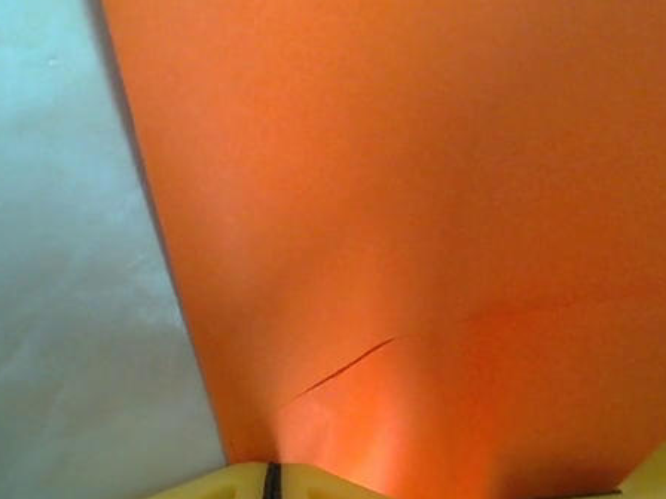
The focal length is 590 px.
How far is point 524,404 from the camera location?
0.096 meters

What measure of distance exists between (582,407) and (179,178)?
0.235ft

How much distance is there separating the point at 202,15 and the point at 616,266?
0.071 m

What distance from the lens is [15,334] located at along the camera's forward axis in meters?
0.062

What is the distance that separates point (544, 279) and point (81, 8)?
0.074m

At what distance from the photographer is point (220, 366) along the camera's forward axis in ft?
0.263

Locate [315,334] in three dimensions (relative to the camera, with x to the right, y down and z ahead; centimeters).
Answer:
(-0.3, 1.3, 8.5)

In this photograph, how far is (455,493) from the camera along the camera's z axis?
10.0 centimetres

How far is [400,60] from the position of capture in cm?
7.7

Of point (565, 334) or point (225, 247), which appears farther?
point (565, 334)

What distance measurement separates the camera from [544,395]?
0.096 metres

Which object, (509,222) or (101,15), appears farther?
(509,222)

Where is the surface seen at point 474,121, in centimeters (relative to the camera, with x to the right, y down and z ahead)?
(1.9, -1.8, 8.4)

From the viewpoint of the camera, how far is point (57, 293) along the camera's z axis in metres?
0.064

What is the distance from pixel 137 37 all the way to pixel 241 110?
14 millimetres

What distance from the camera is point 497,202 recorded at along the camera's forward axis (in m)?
0.088

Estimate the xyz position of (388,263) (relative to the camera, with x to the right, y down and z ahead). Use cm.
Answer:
(0.8, 0.2, 8.6)

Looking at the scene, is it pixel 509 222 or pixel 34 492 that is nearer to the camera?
pixel 34 492

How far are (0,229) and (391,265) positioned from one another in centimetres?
5.2

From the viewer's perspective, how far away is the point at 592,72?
0.085 meters

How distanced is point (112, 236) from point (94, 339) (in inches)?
0.51
